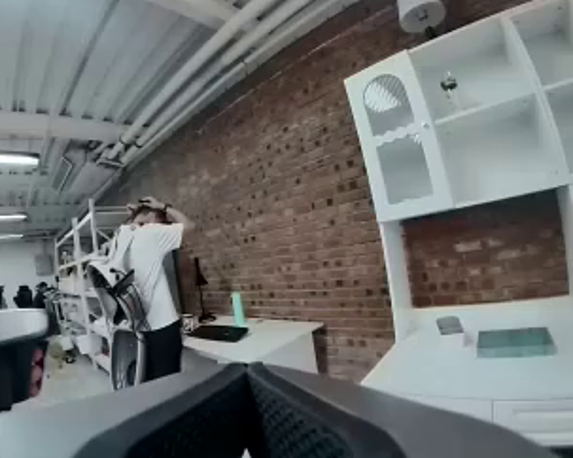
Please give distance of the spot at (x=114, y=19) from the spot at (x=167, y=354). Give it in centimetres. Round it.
About 221 centimetres.
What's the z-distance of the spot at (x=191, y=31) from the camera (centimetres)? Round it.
The depth is 180 centimetres.
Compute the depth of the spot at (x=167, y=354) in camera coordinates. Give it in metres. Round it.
About 1.48 metres from the camera.
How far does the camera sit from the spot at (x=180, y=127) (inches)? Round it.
That's 99 inches.
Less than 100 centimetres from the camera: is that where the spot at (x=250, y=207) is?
No
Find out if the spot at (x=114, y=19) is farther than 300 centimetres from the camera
No
